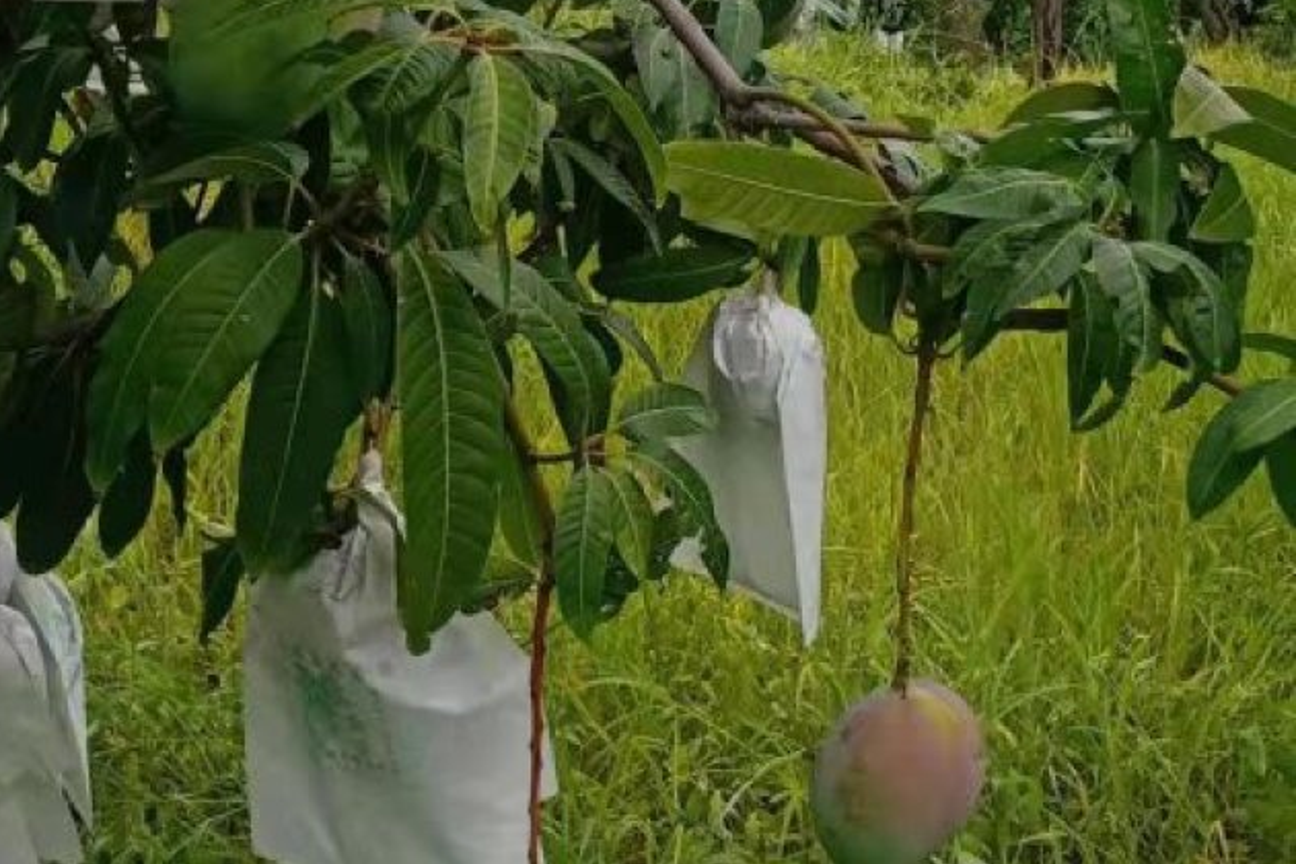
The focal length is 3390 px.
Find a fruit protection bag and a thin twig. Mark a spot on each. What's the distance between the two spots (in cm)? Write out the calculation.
Fruit protection bag: pixel (383, 756), depth ≈ 178.3 cm
Thin twig: pixel (910, 515), depth ≈ 168.7 cm
Offset across the image ≈ 29.9 cm
Depth offset = 178.3 − 168.7 = 9.6 cm
Total distance = √(offset across the image² + depth offset²) = √(29.9² + 9.6²) = 31.4 cm
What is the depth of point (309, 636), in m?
1.795
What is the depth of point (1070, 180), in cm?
169.8
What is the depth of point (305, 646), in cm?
179.5
